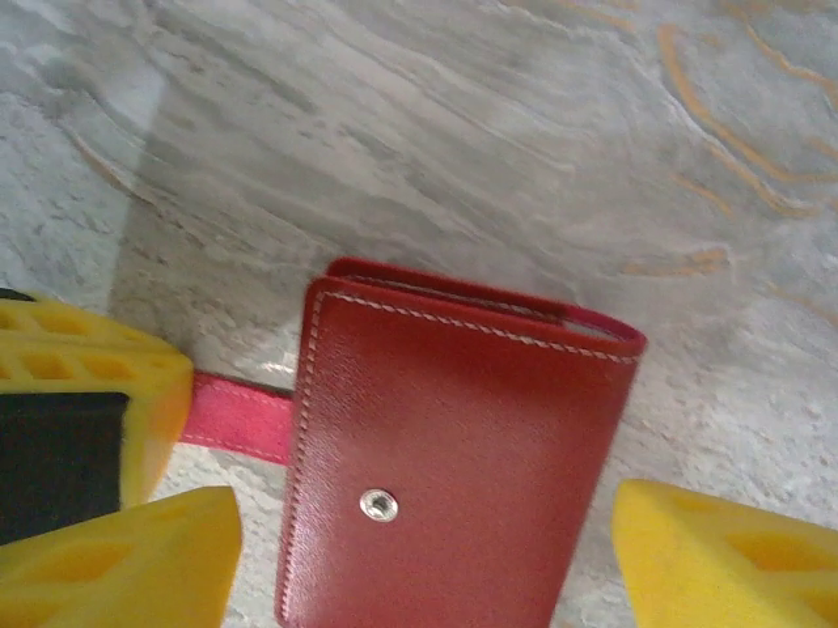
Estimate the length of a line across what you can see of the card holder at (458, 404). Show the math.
Physical size ≈ 7.2 cm
Edges: (292, 439), (598, 477)
Size in pixels = √((598 − 292)² + (477 − 439)²) = 308 px
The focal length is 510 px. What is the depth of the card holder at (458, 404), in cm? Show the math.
Distance from the camera = focal length × physical size / size in pixels = 510 × 7.2 / 308 = 11.9 cm
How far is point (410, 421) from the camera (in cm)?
11.6
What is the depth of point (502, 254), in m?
0.121
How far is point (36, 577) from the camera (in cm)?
6.6
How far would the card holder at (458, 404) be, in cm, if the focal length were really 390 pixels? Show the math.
Distance from the camera = focal length × physical size / size in pixels = 390 × 7.2 / 308 = 9.1 cm
